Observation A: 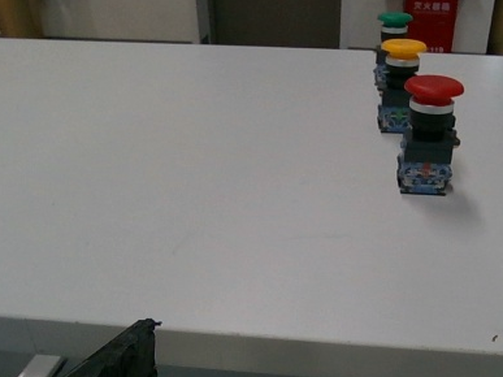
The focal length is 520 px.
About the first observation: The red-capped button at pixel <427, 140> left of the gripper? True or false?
False
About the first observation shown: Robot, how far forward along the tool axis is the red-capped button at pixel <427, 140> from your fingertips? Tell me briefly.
That'd be 24.3cm.
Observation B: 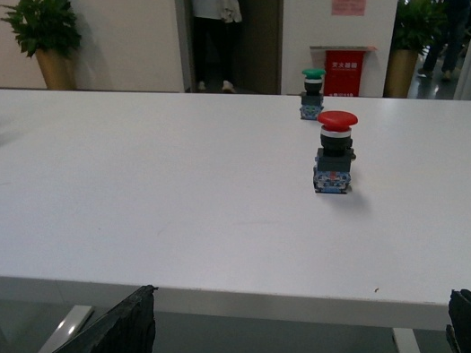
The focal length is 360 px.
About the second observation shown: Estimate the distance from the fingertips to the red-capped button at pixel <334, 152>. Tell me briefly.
The fingertips are 25.3cm from the red-capped button at pixel <334, 152>.
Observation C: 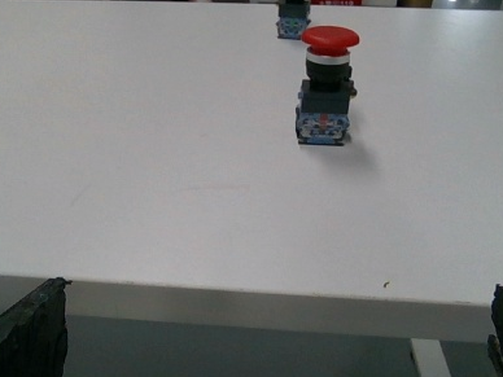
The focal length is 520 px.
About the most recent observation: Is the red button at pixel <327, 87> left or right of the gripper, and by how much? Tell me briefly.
My estimate is 5.4cm right.
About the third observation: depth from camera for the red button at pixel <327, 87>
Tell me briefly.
33.4cm or so.
